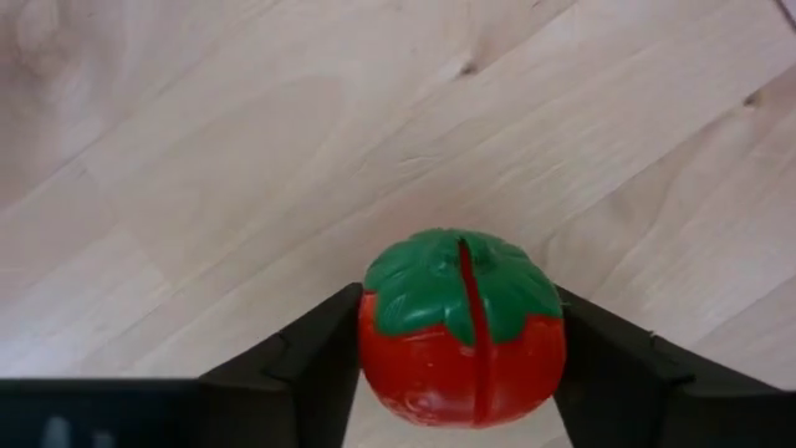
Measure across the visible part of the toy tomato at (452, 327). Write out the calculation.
Physical span ~ 4.0 cm
Opposite edges: (358, 323), (562, 333)
Span in pixels = sqrt((562 - 358)**2 + (333 - 323)**2) = 204 px
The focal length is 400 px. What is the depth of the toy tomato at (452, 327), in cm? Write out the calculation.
Distance from the camera = focal length * physical span / span in pixels = 400 * 4.0 / 204 = 7.8 cm
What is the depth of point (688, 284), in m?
0.11
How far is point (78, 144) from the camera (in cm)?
10.8
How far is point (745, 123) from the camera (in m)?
0.11
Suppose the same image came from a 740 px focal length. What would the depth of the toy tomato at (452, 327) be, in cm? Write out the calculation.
Distance from the camera = focal length * physical span / span in pixels = 740 * 4.0 / 204 = 14.5 cm
